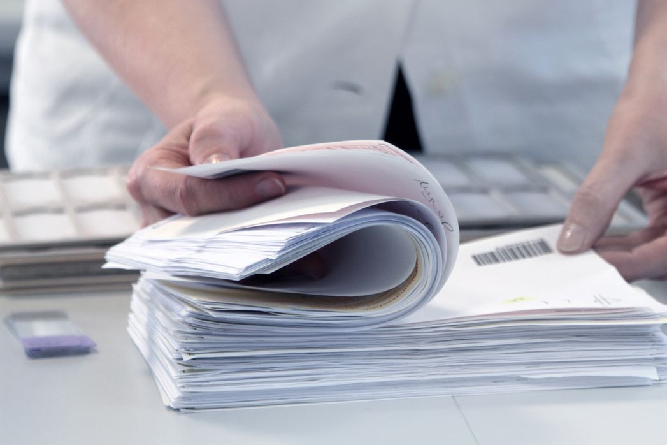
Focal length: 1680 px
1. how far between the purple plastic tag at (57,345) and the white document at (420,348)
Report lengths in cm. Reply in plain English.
approx 21.6 cm
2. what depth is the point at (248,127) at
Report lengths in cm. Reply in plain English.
Close to 104.6 cm.
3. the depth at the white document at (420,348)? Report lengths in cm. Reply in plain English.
I'd say 93.2 cm.
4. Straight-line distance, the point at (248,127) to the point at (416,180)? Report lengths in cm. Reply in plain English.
roughly 17.3 cm
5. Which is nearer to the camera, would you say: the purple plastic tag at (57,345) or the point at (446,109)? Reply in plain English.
The purple plastic tag at (57,345) is nearer.
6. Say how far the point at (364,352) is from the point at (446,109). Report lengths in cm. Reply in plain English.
Somewhere around 47.9 cm.
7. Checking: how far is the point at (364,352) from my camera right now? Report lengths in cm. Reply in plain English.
Roughly 92.5 cm from the viewpoint.
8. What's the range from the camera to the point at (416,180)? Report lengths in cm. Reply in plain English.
That's 91.4 cm.
